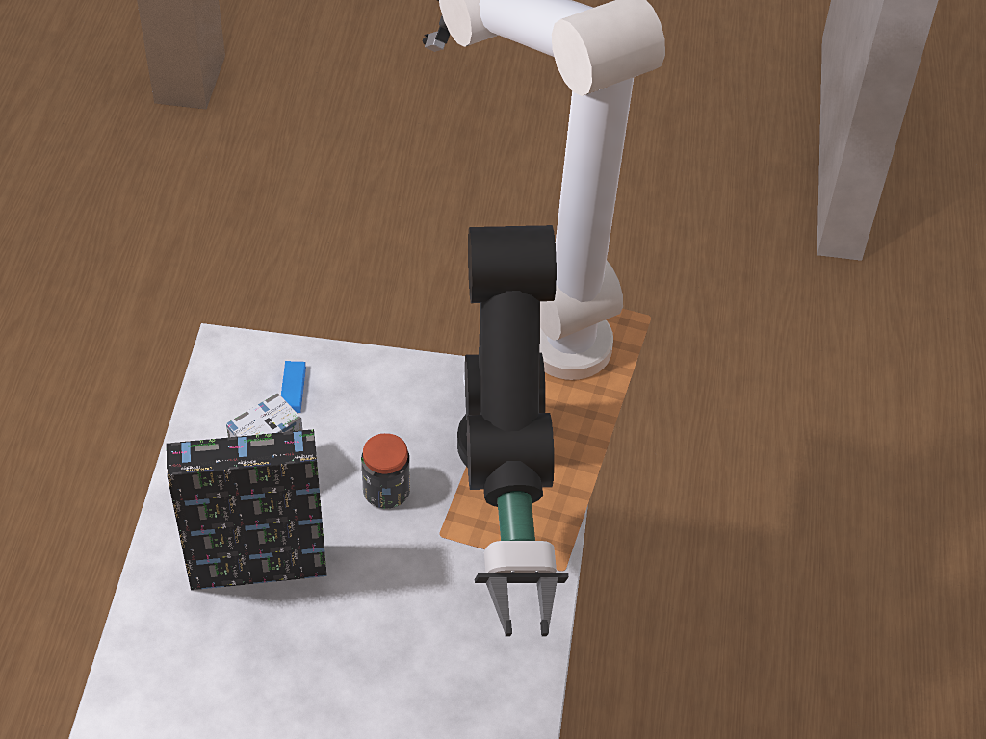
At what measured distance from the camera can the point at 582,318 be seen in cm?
270.7

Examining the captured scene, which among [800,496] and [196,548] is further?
[800,496]

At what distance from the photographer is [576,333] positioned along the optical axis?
2757mm

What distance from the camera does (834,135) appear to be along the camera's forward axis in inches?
164.43

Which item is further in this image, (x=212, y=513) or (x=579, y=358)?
(x=579, y=358)

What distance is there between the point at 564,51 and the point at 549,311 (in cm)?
52.4

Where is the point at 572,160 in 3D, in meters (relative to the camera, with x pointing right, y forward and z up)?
(0.114, 2.466, 0.302)

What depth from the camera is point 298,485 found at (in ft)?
7.773

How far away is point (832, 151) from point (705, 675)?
1399 millimetres

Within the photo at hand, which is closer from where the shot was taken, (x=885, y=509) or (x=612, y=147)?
(x=612, y=147)

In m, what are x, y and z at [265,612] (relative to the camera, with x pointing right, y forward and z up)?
(-0.335, 2.521, -0.358)

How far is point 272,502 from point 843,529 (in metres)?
1.714

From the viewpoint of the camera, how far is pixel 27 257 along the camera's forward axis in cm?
414.8

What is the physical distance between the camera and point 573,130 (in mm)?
2424

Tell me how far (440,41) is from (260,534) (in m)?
0.867

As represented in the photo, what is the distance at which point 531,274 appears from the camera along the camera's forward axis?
234.0cm

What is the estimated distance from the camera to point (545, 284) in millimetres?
2349
